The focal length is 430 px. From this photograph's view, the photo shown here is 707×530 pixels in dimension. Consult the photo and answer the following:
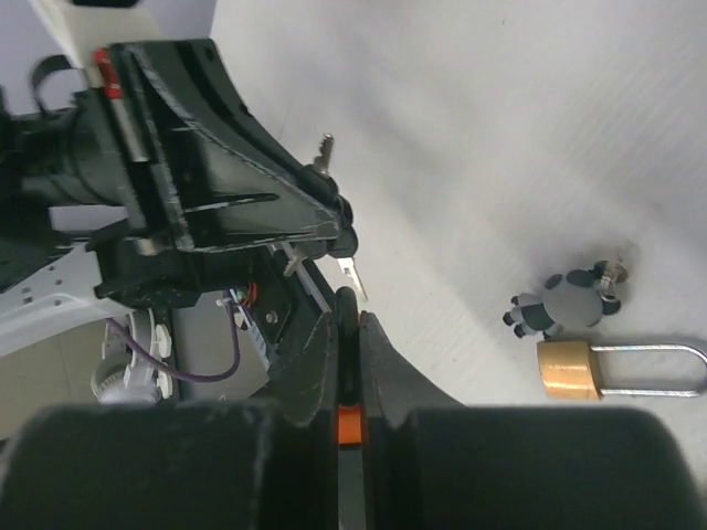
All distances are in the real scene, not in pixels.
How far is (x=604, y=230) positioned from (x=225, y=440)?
0.708 feet

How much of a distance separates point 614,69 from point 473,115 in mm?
76

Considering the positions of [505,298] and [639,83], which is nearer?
[639,83]

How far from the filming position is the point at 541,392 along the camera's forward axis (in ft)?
0.778

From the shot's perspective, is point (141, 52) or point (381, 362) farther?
point (141, 52)

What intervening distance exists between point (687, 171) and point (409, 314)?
18.2cm

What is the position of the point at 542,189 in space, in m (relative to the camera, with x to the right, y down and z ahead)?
(0.098, -0.043, 0.224)

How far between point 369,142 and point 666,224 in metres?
0.200

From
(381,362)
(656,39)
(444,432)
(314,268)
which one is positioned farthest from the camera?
(314,268)

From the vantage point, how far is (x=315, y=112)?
370 mm

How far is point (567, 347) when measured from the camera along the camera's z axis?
0.213 metres

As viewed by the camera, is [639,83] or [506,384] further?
[506,384]

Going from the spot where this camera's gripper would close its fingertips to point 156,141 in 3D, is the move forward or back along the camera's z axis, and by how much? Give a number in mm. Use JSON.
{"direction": "forward", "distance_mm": 49}

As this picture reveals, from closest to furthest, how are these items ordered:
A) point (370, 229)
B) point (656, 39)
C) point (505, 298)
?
point (656, 39) < point (505, 298) < point (370, 229)

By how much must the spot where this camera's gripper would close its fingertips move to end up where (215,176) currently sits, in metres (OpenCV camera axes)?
(-0.067, -0.064, 0.063)

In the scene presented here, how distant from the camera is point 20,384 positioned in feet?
7.123

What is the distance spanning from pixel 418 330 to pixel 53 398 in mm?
2545

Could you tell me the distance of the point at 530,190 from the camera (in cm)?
22.9

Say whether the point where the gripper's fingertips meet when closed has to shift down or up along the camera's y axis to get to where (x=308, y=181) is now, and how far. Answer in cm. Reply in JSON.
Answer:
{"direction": "up", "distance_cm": 6.1}

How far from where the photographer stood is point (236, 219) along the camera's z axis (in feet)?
0.732

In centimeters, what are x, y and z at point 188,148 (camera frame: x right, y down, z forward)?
(-8.1, -6.0, 20.9)

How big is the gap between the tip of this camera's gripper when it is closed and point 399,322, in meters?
0.175

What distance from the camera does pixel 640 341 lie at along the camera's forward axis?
0.196 meters

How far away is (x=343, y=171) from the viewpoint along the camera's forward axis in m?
0.351

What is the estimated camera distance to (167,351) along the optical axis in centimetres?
74.0

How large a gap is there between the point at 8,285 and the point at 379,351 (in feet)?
1.008

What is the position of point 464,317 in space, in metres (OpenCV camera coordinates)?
(0.070, 0.030, 0.273)
